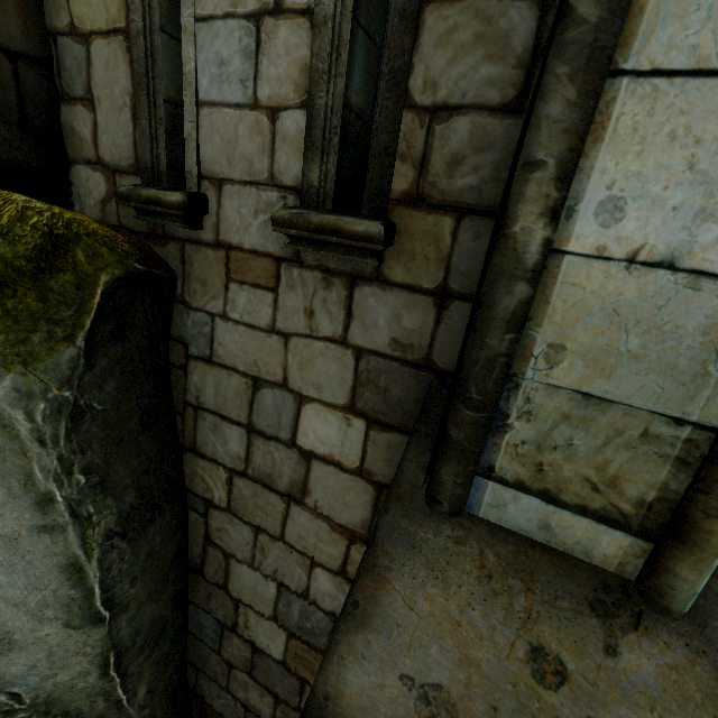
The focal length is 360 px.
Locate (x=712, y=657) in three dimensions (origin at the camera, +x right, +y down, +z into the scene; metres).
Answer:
(0.79, 0.67, 0.80)

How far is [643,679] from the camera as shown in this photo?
2.63 ft

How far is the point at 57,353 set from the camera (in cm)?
143

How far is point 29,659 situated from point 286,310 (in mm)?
2017

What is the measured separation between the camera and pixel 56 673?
1772 millimetres

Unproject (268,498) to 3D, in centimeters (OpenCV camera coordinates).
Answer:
(-50, 77, 197)

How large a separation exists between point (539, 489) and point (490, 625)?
1.17ft

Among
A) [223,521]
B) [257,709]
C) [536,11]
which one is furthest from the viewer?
[257,709]

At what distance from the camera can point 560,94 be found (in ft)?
2.23

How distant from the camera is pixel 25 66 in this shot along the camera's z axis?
5.87 ft

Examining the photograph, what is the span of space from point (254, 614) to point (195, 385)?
1.47 m

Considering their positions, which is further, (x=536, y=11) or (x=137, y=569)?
(x=137, y=569)

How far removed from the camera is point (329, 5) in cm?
124

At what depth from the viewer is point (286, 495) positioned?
6.29 ft

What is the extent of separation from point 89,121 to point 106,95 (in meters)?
0.20

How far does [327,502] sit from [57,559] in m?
1.18

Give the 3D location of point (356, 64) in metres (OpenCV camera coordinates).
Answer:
(-0.01, -1.12, 1.37)

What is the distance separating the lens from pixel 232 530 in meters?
2.15

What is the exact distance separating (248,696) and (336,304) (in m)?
2.73

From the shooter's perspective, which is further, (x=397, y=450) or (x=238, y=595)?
(x=238, y=595)

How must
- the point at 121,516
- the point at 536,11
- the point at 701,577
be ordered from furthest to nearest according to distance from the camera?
the point at 121,516 → the point at 536,11 → the point at 701,577

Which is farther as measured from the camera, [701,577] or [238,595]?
[238,595]

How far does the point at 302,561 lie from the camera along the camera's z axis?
1.97 meters
